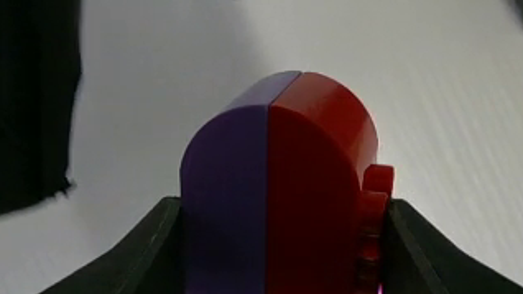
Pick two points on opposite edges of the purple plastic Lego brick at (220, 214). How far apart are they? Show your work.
Physical size ≈ 1.8 cm
Edges: (182, 209), (265, 220)
Size in the image = √((265 − 182)² + (220 − 209)²) = 84 px
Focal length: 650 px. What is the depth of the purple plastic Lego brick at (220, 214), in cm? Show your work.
Distance = focal length × physical size / size in the image = 650 × 1.8 / 84 = 13.9 cm
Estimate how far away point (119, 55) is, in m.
0.273
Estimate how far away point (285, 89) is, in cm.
13.5
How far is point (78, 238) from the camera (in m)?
0.271
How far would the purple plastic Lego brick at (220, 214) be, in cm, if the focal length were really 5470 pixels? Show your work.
Distance = focal length × physical size / size in the image = 5470 × 1.8 / 84 = 117.2 cm
